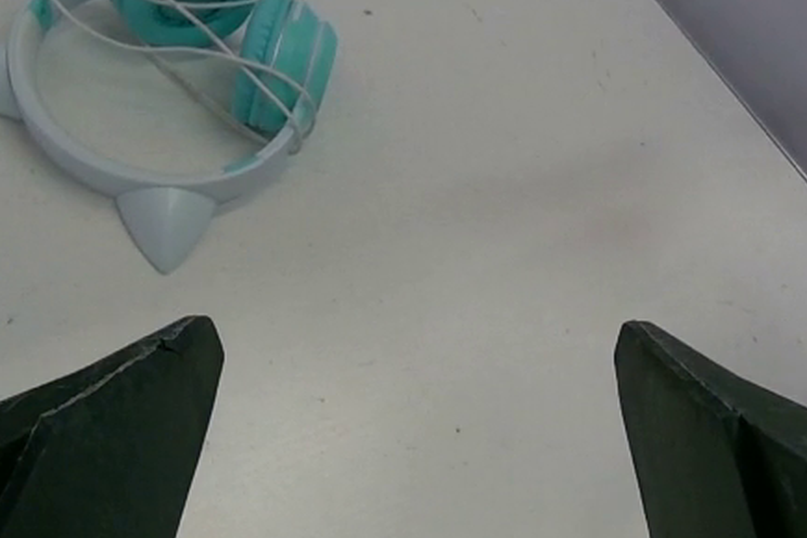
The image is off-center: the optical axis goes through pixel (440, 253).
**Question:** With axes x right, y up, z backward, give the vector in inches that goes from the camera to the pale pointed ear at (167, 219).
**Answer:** (-6.1, 0.8, -16.1)

